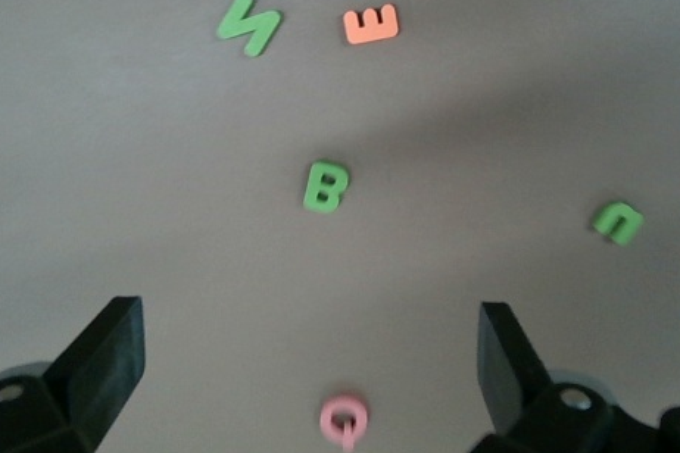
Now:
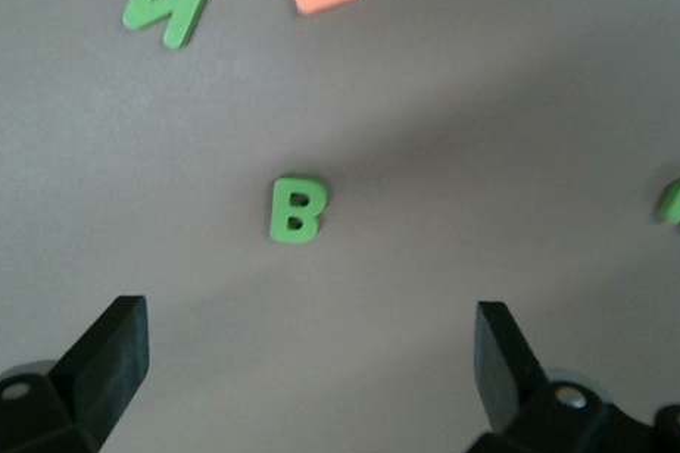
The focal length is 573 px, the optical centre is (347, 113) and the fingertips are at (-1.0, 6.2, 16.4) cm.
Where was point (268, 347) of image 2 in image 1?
[287, 288]
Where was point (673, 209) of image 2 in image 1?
[602, 223]
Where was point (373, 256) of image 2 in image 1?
[376, 228]
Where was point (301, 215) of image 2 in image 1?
[328, 191]
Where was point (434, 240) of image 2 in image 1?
[424, 222]
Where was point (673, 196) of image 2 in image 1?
[604, 213]
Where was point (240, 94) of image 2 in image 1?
[295, 96]
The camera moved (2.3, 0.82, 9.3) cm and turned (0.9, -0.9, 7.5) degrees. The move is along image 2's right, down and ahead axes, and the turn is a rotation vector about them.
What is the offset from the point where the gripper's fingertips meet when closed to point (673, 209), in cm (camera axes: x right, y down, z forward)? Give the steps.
Match in image 1: (602, 223)
Lens distortion: small
With the camera's turn undone = (602, 223) rotated by (-0.9, 0.9, -7.5) degrees = (626, 198)
Disparity in x = 626 - 673 = -47 px
Pixels from centre = 626 - 347 = 279 px
Depth = (focal length * move right - pixels from centre * move ahead) / disparity = (573 * 2.3 - 279 * 9.3) / (-47) = (1317.9 - 2594.7) / (-47) = -1276.8 / (-47) = 27.2 cm
Right of the camera ≈ 15.6 cm
Down from the camera ≈ 4.6 cm
Offset = (right, down, depth) - fingertips = (15.6, 4.6, 27.2) - (-1.0, 6.2, 16.4) = (16.6, -1.6, 10.8) cm
Is that point where the fingertips would close? no
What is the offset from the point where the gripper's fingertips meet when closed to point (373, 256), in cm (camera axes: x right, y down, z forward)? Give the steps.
Match in image 1: (376, 228)
Lens distortion: small
With the camera's turn undone = (376, 228) rotated by (-0.9, 0.9, -7.5) degrees = (401, 232)
Disparity in x = 401 - 373 = 28 px
Pixels from centre = 401 - 347 = 54 px
Depth = (focal length * move right - pixels from centre * move ahead) / disparity = (573 * 2.3 - 54 * 9.3) / 28 = (1317.9 - 502.2) / 28 = 815.7 / 28 = 29.1 cm
Right of the camera = (x - centre x) * depth / focal length = (373 - 347) * 29.1 / 573 = 1.3 cm
Down from the camera = (y - centre y) * depth / focal length = (256 - 113) * 29.1 / 573 = 7.3 cm
Offset = (right, down, depth) - fingertips = (1.3, 7.3, 29.1) - (-1.0, 6.2, 16.4) = (2.3, 1.1, 12.7) cm
Is that point where the fingertips would close? no
